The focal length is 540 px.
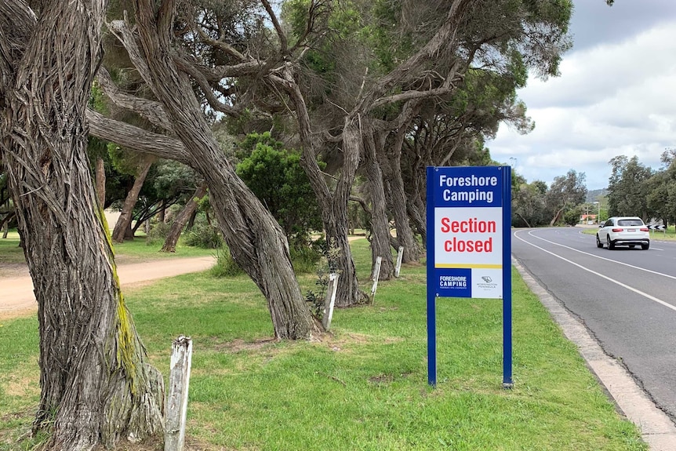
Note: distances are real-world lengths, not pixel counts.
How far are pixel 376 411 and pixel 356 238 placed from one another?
47.9 meters

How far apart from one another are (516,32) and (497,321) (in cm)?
727

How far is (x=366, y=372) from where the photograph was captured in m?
5.82

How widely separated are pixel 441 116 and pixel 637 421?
1877 cm

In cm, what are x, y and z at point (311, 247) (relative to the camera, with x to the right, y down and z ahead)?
(-87, 73, 1797)

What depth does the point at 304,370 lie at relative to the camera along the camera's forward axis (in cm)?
585

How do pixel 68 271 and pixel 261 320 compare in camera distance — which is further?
pixel 261 320

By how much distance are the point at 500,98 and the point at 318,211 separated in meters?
7.08

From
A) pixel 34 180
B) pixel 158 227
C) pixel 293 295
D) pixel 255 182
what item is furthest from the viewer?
pixel 158 227

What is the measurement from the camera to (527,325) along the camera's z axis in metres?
8.49

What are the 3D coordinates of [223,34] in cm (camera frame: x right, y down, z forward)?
(-214, -357, 1016)

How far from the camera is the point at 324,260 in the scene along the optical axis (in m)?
9.95

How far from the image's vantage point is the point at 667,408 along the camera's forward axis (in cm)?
487

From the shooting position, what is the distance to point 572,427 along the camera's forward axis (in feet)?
14.2

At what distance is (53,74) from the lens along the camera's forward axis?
347cm

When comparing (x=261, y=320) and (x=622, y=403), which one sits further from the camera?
(x=261, y=320)

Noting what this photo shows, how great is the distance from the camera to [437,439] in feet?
13.2

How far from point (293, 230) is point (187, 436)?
1316cm

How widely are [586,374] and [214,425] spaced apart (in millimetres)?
3955

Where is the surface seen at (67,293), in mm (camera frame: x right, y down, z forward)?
(-1774, 447, 3551)

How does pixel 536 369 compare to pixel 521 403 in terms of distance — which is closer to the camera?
pixel 521 403

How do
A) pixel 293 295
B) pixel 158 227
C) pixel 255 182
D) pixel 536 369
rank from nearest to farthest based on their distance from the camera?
pixel 536 369 < pixel 293 295 < pixel 255 182 < pixel 158 227

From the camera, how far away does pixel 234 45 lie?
36.0ft
